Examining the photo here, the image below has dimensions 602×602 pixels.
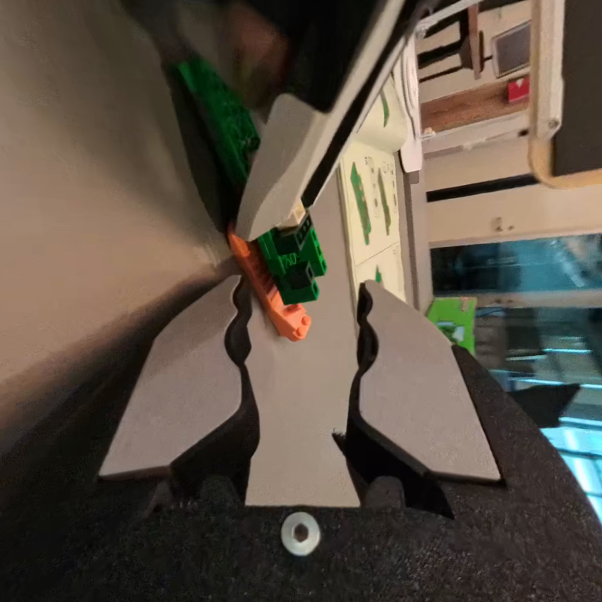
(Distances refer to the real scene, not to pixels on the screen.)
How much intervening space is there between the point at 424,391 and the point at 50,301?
0.095 m

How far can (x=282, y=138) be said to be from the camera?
0.323 ft

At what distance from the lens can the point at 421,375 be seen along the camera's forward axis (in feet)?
0.268

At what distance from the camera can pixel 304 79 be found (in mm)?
88

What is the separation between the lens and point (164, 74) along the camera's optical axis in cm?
11.7

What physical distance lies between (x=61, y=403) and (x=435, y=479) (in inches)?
3.57

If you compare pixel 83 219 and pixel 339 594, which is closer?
pixel 339 594

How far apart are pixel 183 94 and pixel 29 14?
47 millimetres

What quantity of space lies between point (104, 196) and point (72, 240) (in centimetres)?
1.7

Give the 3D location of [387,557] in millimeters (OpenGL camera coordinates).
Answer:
(12, -37, -46)

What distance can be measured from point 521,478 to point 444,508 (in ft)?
0.052

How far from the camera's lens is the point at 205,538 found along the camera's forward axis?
0.048 meters

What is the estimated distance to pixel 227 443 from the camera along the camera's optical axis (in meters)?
0.068

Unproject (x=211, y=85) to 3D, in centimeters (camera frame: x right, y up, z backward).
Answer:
(-3.1, 7.4, -11.5)

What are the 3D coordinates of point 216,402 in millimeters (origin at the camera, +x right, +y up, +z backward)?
(-19, -23, -74)

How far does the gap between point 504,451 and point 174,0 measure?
173 millimetres

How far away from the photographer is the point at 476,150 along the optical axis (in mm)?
3338

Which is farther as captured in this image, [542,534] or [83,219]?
[83,219]

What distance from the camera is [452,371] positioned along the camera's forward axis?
8.3cm

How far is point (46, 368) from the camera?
8.3cm
